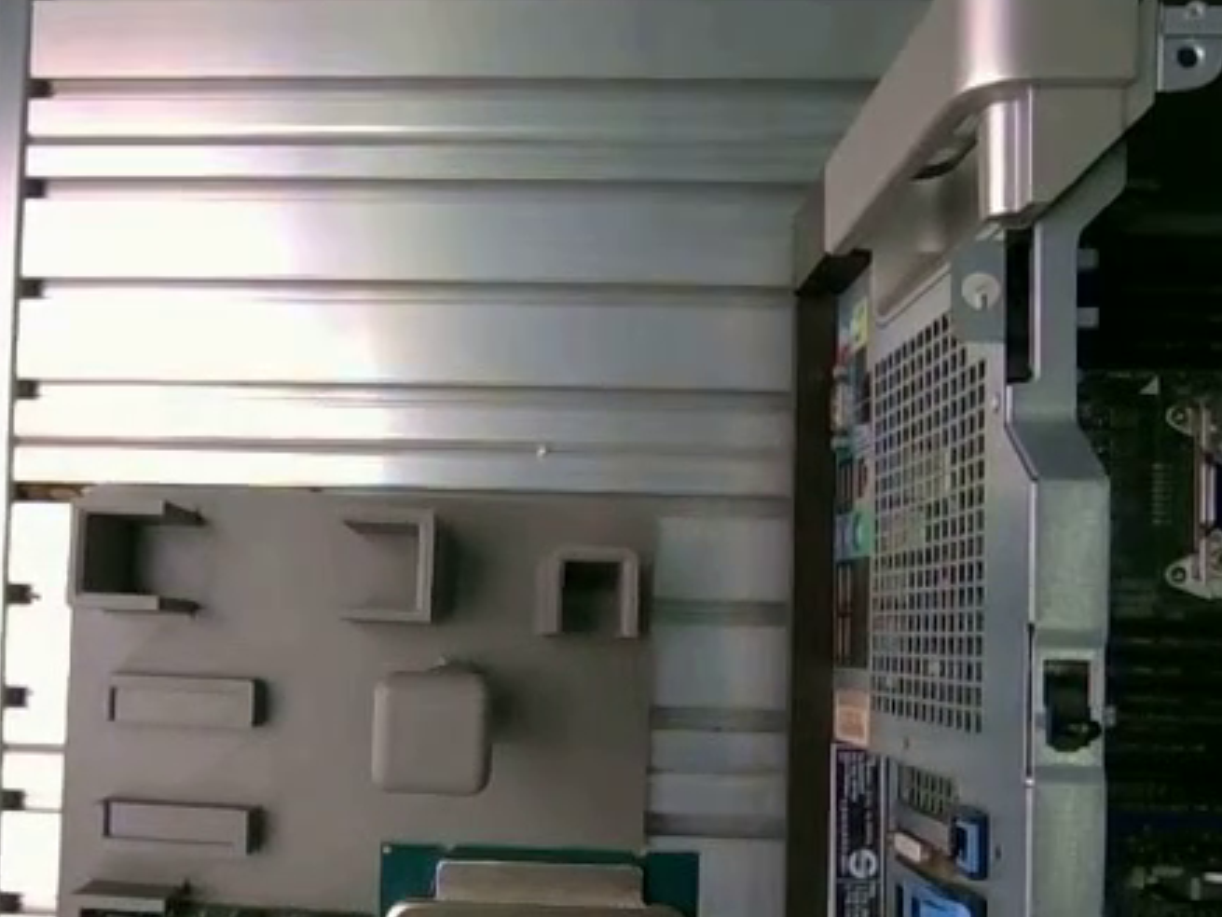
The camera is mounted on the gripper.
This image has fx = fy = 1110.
the grey fixture block @ (432,714) breadth (millimeters) = 29
distance from camera to the grey fixture block @ (432,714) (millimeters) = 272
